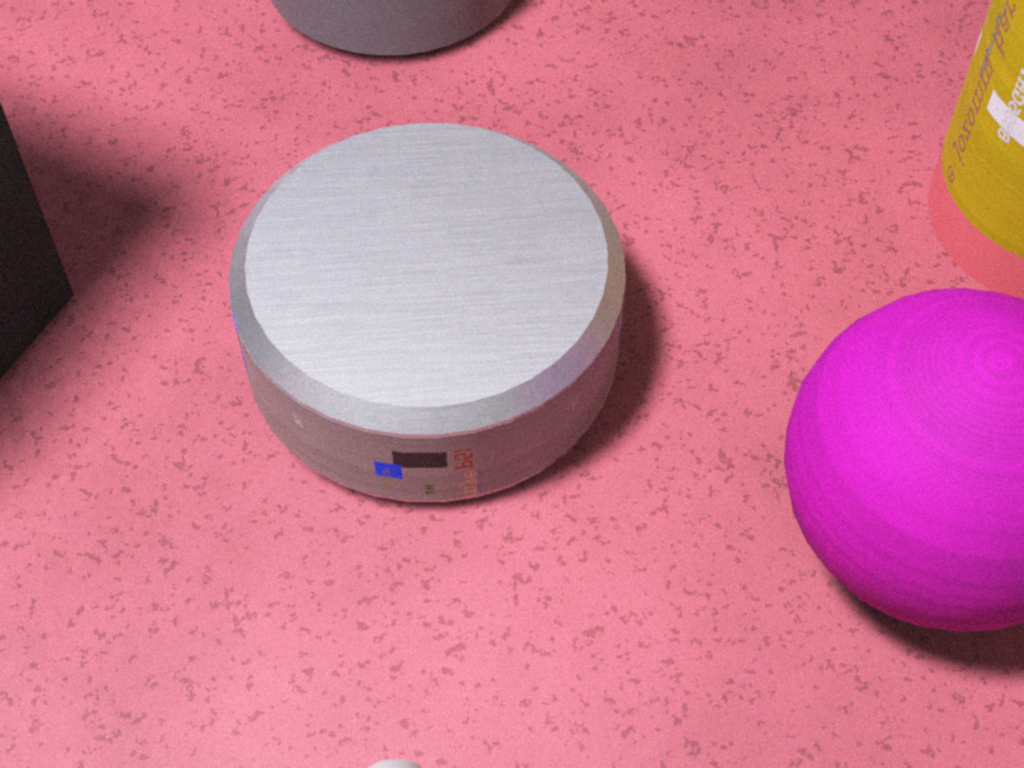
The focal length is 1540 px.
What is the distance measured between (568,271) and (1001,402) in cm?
9.6

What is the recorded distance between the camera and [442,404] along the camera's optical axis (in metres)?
0.30

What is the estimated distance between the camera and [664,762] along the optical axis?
300 millimetres

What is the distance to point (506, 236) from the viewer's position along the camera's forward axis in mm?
330

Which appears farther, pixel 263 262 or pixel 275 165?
pixel 275 165

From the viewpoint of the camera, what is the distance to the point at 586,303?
32.0cm

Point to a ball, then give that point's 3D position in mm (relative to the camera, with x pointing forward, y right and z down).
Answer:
[918, 459], at (271, 72, 13)

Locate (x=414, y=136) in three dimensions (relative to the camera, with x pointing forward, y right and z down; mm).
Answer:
(346, -22, -56)

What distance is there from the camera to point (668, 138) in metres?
0.39

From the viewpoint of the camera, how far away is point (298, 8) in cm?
40.2

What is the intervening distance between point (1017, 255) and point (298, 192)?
16.4 cm

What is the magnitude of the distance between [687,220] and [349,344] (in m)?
0.10

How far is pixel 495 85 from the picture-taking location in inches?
15.90

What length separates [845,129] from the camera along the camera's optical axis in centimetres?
39.5

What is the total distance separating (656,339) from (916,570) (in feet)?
0.33

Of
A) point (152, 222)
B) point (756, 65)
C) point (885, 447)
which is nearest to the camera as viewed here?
point (885, 447)

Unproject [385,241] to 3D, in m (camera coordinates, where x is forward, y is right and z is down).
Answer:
(0.329, -0.027, -0.030)

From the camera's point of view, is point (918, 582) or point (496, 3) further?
point (496, 3)
